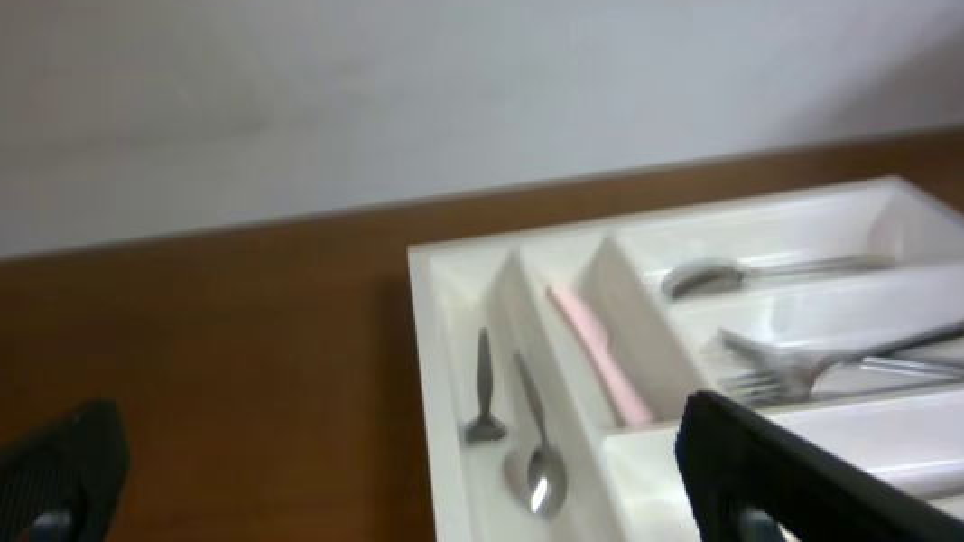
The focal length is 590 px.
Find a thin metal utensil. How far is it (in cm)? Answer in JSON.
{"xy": [706, 277], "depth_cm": 49.0}
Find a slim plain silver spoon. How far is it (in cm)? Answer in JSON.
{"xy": [546, 463], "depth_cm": 35.1}
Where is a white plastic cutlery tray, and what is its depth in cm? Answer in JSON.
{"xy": [899, 430], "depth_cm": 32.6}
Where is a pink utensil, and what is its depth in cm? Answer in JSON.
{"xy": [591, 331], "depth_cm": 45.4}
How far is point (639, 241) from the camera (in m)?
0.502
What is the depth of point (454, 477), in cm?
31.4
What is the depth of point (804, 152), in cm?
66.7
